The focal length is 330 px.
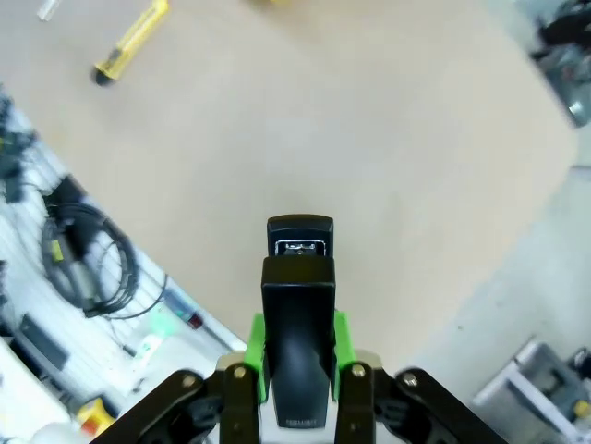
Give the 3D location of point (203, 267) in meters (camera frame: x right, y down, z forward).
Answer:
(-0.120, 0.049, 0.426)

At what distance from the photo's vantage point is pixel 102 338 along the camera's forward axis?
594 millimetres

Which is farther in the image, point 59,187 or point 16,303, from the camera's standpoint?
point 16,303

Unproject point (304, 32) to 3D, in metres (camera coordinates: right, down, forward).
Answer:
(0.011, -0.246, 0.371)

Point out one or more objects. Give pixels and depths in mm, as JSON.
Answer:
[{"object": "black stapler", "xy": [297, 306], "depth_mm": 114}, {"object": "table", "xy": [369, 157], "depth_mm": 403}]

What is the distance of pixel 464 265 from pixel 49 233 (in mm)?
726

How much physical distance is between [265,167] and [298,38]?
0.171 m

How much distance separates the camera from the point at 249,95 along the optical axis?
386 millimetres

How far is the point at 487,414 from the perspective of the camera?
156.4 centimetres

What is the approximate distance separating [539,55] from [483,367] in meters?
1.565

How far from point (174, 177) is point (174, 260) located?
10.9 cm

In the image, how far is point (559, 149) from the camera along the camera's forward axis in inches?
15.93

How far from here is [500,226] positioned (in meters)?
0.425

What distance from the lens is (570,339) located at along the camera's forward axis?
1.535 meters

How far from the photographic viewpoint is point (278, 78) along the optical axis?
38.2 cm

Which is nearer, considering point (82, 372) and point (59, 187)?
point (59, 187)

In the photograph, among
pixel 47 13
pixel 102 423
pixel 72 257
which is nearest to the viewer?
pixel 47 13

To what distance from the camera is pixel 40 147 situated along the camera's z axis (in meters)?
0.524
